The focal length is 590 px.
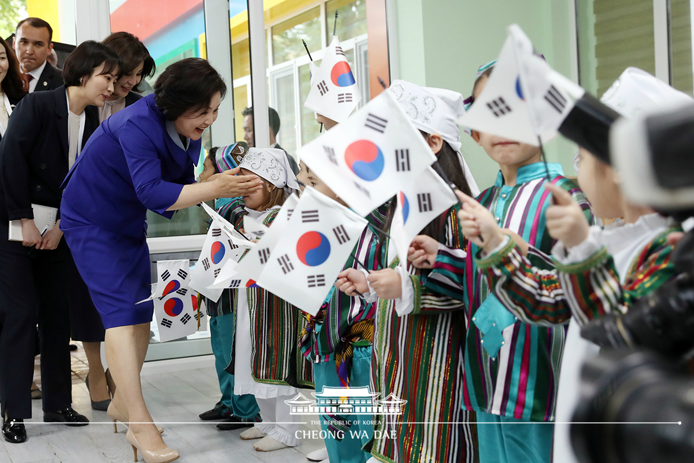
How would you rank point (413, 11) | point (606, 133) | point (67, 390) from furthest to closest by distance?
point (413, 11) > point (67, 390) > point (606, 133)

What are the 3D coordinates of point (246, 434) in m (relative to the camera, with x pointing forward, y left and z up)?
(2.27, 0.39, -0.78)

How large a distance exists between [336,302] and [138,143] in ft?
2.80

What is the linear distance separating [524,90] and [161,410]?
2503 millimetres

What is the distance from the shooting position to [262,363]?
7.11 feet

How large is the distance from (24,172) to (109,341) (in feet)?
2.75

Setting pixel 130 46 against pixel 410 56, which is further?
pixel 410 56

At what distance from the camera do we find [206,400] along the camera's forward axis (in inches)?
114

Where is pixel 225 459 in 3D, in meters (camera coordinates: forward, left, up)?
(2.06, 0.43, -0.80)

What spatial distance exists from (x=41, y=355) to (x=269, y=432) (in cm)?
110

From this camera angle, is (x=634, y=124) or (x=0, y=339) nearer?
(x=634, y=124)

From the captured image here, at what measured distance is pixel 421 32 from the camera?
3994 mm

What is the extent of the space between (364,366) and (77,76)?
1.59m

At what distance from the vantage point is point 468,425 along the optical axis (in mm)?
1293

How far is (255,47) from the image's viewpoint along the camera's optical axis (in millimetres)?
3758

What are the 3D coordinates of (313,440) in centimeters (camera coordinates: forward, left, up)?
(222, 13, -78)

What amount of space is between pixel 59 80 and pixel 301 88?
7.56ft

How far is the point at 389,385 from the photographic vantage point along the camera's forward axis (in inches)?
53.1

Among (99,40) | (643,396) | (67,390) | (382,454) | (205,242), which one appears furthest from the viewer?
(99,40)

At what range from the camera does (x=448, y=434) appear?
1.27m

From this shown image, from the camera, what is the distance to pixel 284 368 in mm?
2141

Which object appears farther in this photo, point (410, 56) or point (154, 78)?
point (410, 56)

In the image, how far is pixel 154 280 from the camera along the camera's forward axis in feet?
11.4
